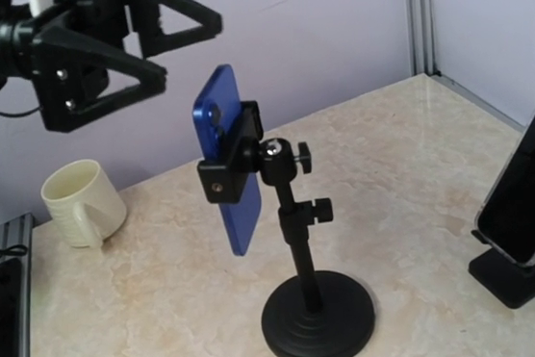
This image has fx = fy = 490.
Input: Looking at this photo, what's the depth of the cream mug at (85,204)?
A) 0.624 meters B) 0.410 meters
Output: A
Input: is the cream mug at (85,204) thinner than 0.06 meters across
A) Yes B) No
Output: B
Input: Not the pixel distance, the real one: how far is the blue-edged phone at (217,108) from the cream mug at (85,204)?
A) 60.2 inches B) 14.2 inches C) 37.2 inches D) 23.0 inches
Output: B
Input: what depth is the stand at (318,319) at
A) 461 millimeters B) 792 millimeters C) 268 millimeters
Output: A
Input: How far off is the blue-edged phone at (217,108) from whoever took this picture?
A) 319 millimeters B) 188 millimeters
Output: A
